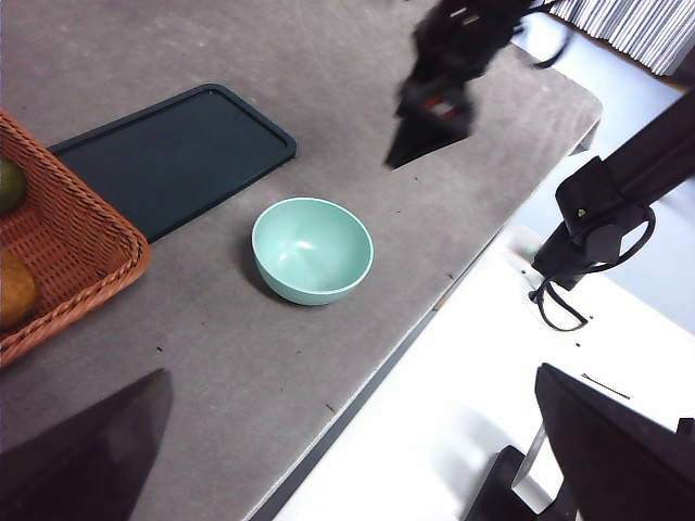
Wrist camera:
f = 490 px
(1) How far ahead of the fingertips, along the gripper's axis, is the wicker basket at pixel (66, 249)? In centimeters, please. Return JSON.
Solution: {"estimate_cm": 33.3}
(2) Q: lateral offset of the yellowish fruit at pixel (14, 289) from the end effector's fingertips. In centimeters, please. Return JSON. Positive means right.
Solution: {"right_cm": -26.4}
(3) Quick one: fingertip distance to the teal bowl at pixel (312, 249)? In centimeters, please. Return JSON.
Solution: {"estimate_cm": 42.0}
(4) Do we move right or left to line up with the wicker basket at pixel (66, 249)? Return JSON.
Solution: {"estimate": "left"}
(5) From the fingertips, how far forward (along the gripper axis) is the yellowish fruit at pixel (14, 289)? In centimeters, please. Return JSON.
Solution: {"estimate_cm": 24.5}
